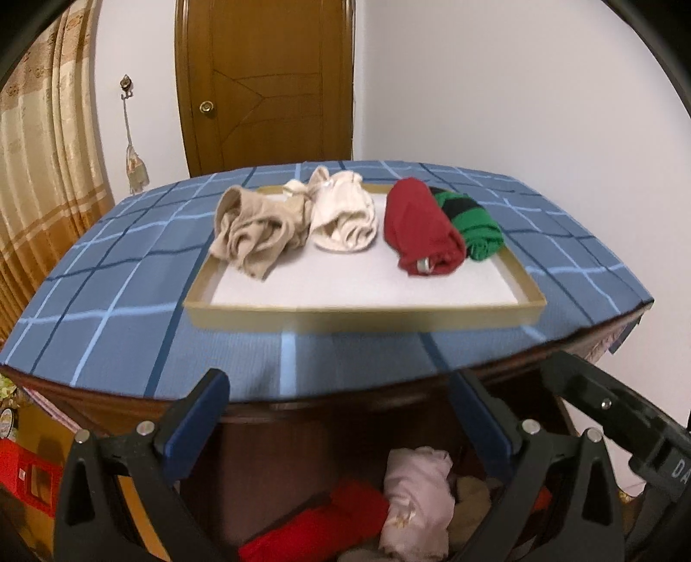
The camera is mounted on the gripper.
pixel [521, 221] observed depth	14.2 inches
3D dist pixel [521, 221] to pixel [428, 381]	14.8 inches
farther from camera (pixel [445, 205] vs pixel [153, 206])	pixel [153, 206]
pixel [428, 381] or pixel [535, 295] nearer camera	pixel [428, 381]
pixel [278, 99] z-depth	38.6 inches
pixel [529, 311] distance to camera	7.3 inches
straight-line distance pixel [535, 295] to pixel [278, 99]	51.3 inches
